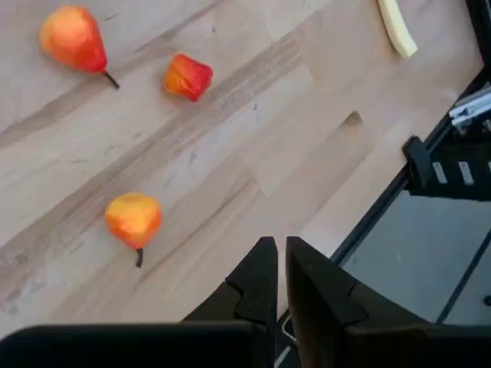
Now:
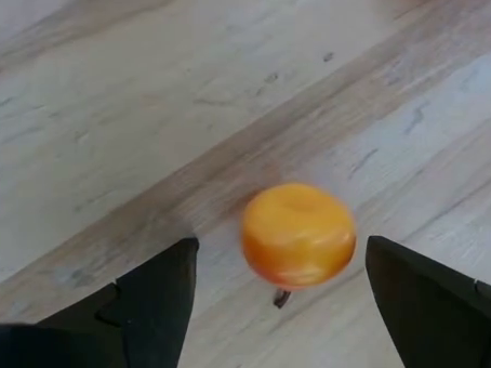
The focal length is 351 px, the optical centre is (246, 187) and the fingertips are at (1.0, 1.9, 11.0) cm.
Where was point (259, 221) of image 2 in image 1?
[113, 209]
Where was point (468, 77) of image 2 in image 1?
[215, 135]
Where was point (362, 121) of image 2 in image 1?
[163, 162]
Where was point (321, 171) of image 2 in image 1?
[147, 188]
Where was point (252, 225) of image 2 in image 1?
[110, 213]
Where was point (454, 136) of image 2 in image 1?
[217, 163]
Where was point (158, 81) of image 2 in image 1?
[52, 155]
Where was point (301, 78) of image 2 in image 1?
[126, 146]
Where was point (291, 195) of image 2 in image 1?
[128, 198]
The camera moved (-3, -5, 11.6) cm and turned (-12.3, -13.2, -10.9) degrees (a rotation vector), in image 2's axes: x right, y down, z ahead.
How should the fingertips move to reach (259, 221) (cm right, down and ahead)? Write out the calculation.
Same point in image 1: (113, 209)
Lens distortion: small
Without the rotation = (113, 209) rotated by (12.3, 13.2, 10.9) degrees = (203, 117)
Shift in y = 117 − 221 = -104 px
Pixels from centre = 117 − 187 = -70 px
Depth = (focal length × move down − pixels from centre × move ahead) / shift = (351 × (-5) − (-70) × 11.6) / (-104) = (-1755 − (-812)) / (-104) = -943 / (-104) = 9.1 cm
Right of the camera = (x − centre x) × depth / focal length = (259 − 246) × 9.1 / 351 = 0.3 cm
Down from the camera = (y − centre y) × depth / focal length = (221 − 187) × 9.1 / 351 = 0.9 cm
Offset = (right, down, depth) − fingertips = (0.3, 0.9, 9.1) − (1.0, 1.9, 11.0) = (-0.7, -1.0, -1.9) cm
If I closed now, would that point be between the fingertips? maybe
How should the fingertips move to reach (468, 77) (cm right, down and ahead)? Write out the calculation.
Same point in image 1: (215, 135)
Lens distortion: small
Without the rotation = (215, 135) rotated by (12.3, 13.2, 10.9) degrees = (315, 56)
Shift in x = 315 − 468 = -153 px
Pixels from centre = 315 − 246 = 69 px
Depth = (focal length × move right − pixels from centre × move ahead) / shift = (351 × (-3) − 69 × 11.6) / (-153) = (-1053 − 800.4) / (-153) = -1853.4 / (-153) = 12.1 cm
Right of the camera = (x − centre x) × depth / focal length = (468 − 246) × 12.1 / 351 = 7.7 cm
Down from the camera = (y − centre y) × depth / focal length = (77 − 187) × 12.1 / 351 = -3.8 cm
Offset = (right, down, depth) − fingertips = (7.7, -3.8, 12.1) − (1.0, 1.9, 11.0) = (6.7, -5.7, 1.1) cm
If I closed now, would that point be between the fingertips? no
